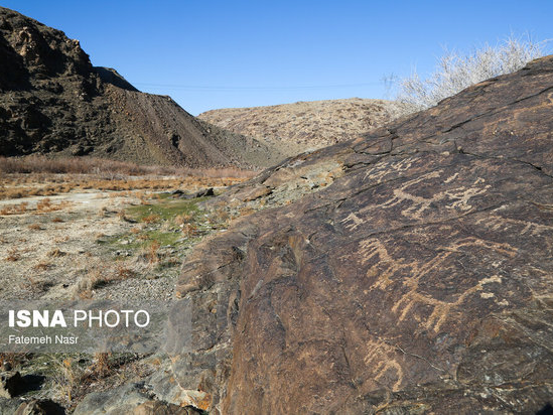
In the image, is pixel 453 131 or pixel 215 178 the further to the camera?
pixel 215 178

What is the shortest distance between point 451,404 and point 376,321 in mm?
755

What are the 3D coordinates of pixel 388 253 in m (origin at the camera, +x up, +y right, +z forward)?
(-0.38, 0.93, 3.15)

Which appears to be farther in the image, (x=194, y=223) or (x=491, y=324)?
(x=194, y=223)

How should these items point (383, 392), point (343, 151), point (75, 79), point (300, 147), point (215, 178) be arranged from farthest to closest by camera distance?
point (300, 147) → point (75, 79) → point (215, 178) → point (343, 151) → point (383, 392)

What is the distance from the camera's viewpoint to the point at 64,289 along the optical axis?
6889mm

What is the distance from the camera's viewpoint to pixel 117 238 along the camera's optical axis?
1027 cm

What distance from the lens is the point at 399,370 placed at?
2319 mm

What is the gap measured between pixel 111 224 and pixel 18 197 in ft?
29.0

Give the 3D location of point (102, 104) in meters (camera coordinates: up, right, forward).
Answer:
(12.64, -21.30, 47.52)

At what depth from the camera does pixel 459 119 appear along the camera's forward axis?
4.77 m

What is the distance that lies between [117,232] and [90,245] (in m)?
1.30

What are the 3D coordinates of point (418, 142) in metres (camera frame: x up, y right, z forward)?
(0.82, 1.80, 4.83)

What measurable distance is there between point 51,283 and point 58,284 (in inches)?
5.2

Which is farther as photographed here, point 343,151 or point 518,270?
point 343,151

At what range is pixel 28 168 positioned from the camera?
3033 cm

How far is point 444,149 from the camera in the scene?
169 inches

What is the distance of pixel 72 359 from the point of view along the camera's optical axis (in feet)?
16.1

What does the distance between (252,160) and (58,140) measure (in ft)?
84.9

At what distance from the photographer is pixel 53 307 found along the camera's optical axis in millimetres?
6271

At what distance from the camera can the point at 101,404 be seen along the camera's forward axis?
3788 millimetres

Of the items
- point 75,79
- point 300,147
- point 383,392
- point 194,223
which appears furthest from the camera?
point 300,147

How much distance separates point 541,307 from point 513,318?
18cm
